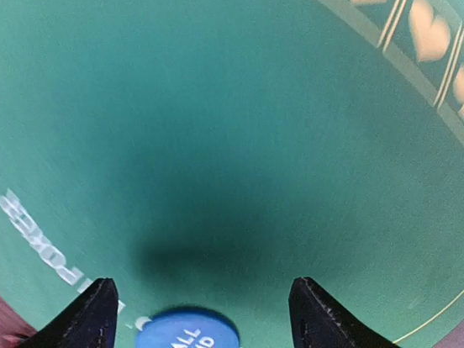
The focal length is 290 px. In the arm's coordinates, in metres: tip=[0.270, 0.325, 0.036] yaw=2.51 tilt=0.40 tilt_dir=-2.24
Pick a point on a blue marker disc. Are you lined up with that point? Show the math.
Blue marker disc: at (184, 329)
Where the gripper would land: (202, 274)
Gap right in the picture ≈ -0.008 m
Gap up in the picture ≈ -0.030 m
Picture right, in the arm's axes = (cos(yaw), sin(yaw)) = (cos(2.51), sin(2.51)) = (-0.807, 0.590)
Picture up, in the arm's axes = (-sin(yaw), cos(yaw)) = (-0.590, -0.807)
Move = gap right × picture right + gap up × picture up = -0.008 × (-0.807, 0.590) + (-0.030) × (-0.590, -0.807) = (0.024, 0.019) m
Goal = tip + move = (0.270, 0.325) + (0.024, 0.019) = (0.294, 0.344) m
Distance to move = √(0.024² + 0.019²) = 0.031 m
Lined up (within 0.02 m)? 0.031 ≥ 0.02, so no
